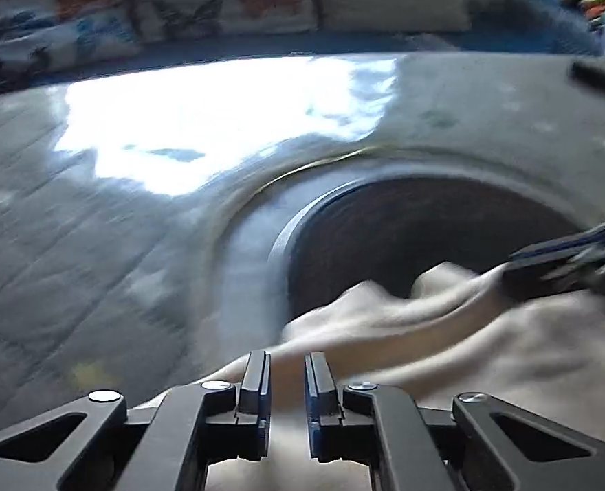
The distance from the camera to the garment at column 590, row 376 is 8 inches.
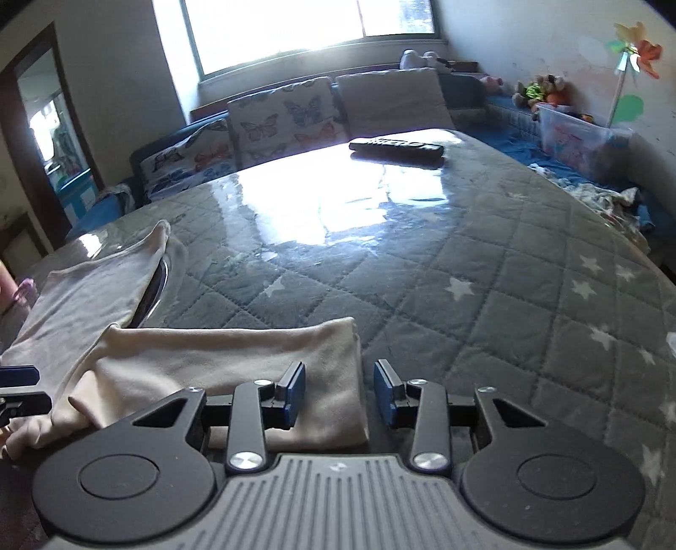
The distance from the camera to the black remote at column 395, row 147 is 17 inches.
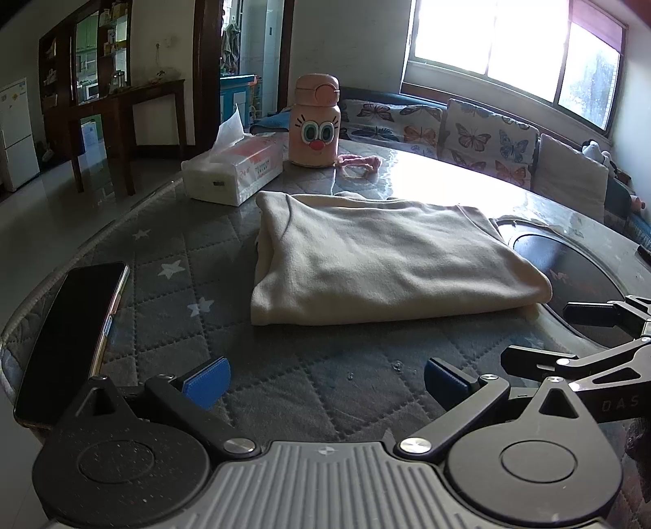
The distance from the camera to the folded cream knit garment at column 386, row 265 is 10 inches.
